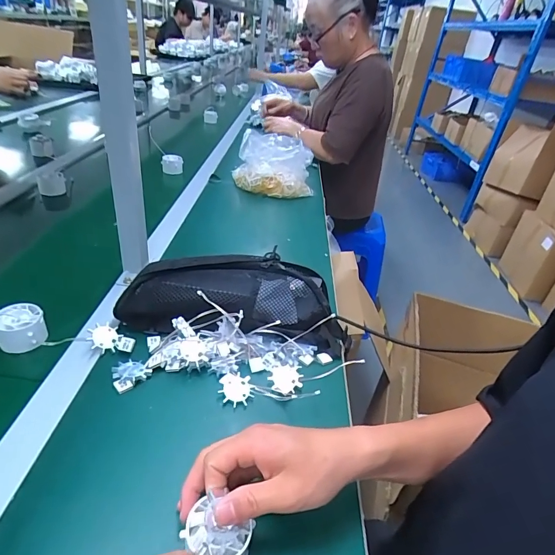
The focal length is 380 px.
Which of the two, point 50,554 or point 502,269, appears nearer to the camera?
point 50,554

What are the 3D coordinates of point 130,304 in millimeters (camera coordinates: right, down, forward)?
(-182, 33, 471)

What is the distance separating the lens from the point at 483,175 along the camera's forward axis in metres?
2.568

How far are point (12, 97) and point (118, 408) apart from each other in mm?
1461

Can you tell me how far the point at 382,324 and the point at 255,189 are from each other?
1026 mm

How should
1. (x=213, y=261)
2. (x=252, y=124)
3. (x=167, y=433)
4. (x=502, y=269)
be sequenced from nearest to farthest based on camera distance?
(x=167, y=433), (x=213, y=261), (x=252, y=124), (x=502, y=269)

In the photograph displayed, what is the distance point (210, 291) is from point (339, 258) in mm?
454

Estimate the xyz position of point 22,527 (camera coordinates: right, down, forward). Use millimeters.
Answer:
(-201, 197, 301)

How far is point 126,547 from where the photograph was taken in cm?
30.9

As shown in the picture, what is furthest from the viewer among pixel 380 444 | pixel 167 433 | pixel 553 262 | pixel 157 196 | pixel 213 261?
pixel 553 262

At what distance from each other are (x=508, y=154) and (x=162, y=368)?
2.610 meters

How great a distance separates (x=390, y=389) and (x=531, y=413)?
674 mm

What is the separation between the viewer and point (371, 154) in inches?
48.22

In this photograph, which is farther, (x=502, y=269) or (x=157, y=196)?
(x=502, y=269)

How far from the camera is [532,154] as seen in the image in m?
2.169

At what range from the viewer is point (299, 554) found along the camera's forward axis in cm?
30.9

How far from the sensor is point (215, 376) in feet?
1.466

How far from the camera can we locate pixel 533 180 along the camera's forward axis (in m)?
2.154

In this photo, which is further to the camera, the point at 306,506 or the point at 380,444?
the point at 380,444

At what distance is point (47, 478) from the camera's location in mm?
335

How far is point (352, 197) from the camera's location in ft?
4.150

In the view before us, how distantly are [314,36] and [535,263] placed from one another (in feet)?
5.079

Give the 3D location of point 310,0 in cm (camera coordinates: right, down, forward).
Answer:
(9.9, -82.0, 112.9)
